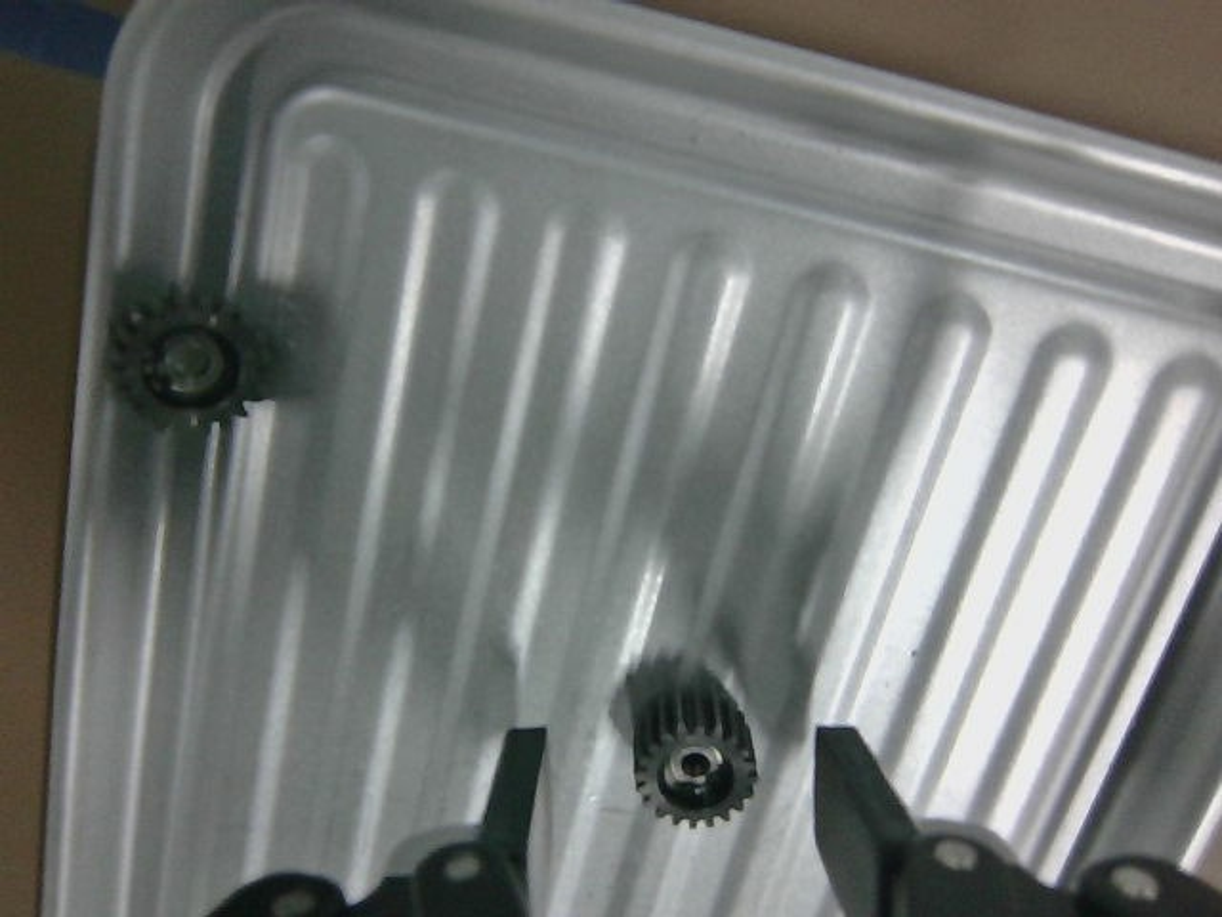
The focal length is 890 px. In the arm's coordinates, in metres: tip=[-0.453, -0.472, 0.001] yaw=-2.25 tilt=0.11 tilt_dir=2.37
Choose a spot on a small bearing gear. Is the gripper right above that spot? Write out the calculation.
Small bearing gear: pixel (686, 759)
Where the gripper would land: (680, 778)
Offset right in the image ≈ 0.001 m
Offset up in the image ≈ 0.005 m
Image right, in the arm's axes = (cos(yaw), sin(yaw)) = (cos(-2.25), sin(-2.25)) = (-0.628, -0.778)
Image up, in the arm's axes = (-sin(yaw), cos(yaw)) = (0.778, -0.628)
Move = offset right · image right + offset up · image up = 0.001 · (-0.628, -0.778) + 0.005 · (0.778, -0.628) = (0.003, -0.004) m
Target = tip + move = (-0.453, -0.472) + (0.003, -0.004) = (-0.450, -0.476) m
Length of the move = √(0.003² + (-0.004)²) = 0.005 m
Lined up (within 0.02 m)? 0.005 < 0.02, so yes
